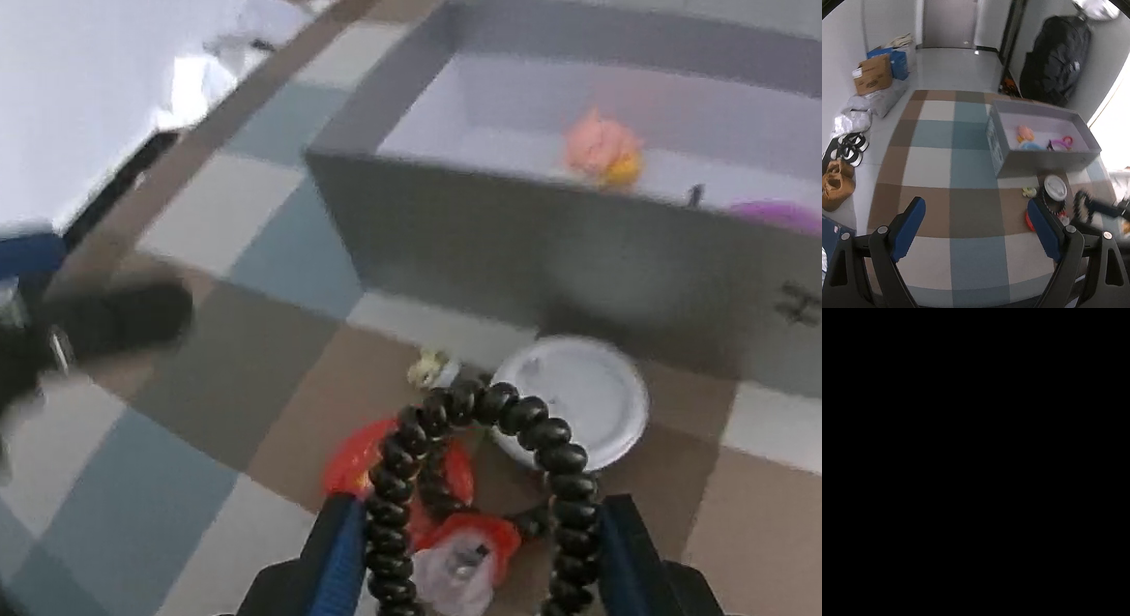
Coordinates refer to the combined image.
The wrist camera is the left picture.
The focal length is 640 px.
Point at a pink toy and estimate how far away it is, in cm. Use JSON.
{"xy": [602, 150], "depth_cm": 21.4}
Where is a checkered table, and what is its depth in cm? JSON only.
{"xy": [777, 558], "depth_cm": 14.4}
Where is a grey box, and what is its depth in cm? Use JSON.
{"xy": [633, 268], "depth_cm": 15.6}
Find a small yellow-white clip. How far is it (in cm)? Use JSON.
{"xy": [430, 366], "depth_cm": 18.8}
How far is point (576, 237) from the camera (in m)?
0.155
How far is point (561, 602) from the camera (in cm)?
11.1
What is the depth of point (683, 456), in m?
0.166
